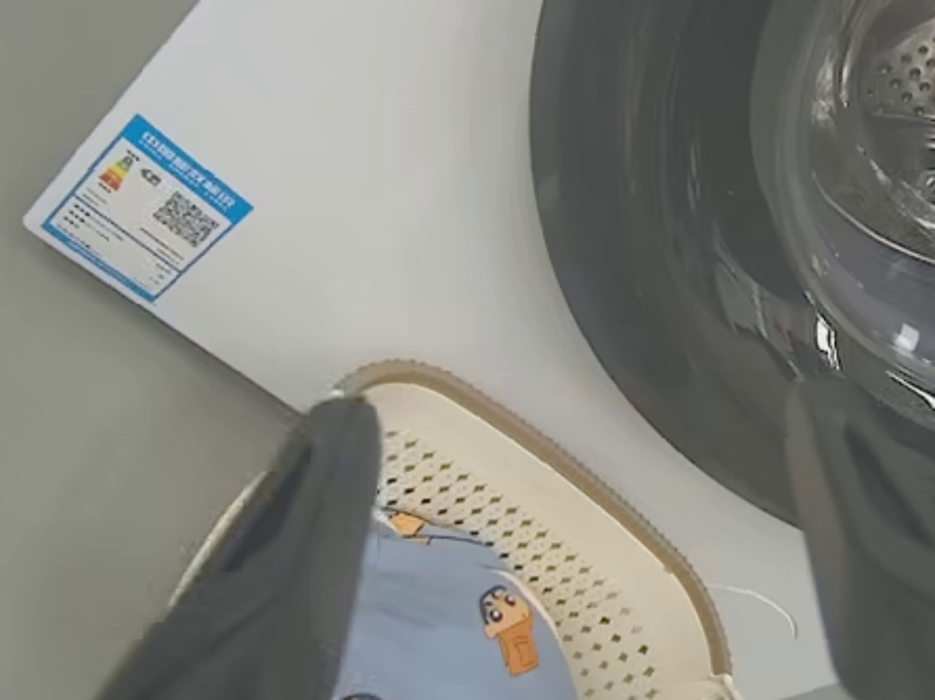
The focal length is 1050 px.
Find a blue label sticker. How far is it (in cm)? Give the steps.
Pixel: (151, 208)
Opposite edges: (89, 170), (197, 257)
Apparent size = √((197 - 89)² + (257 - 170)²) = 139 px
Physical size ≈ 6.2 cm
Depth = focal length × physical size / apparent size = 1050 × 6.2 / 139 = 46.8 cm
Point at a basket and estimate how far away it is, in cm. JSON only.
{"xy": [476, 470], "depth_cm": 56.0}
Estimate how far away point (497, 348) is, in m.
0.525
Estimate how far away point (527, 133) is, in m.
0.440
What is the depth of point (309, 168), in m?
0.464
